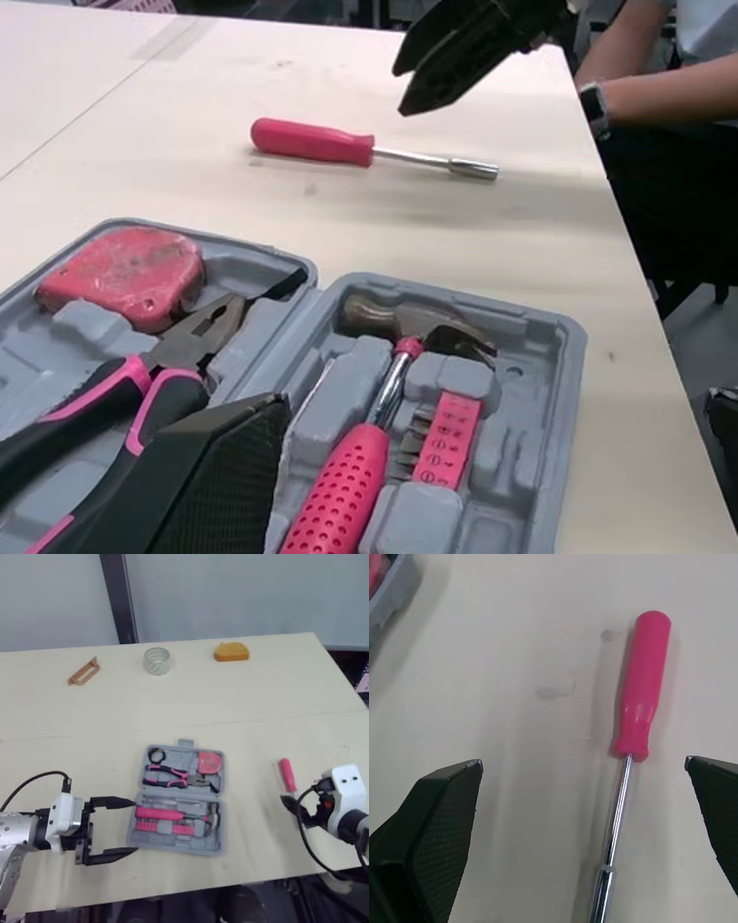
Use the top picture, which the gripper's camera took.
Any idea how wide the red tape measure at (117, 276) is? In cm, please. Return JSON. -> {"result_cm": 6.0}
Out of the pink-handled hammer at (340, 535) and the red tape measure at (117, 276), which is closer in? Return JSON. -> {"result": "pink-handled hammer"}
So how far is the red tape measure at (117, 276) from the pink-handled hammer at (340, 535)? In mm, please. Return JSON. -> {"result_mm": 168}
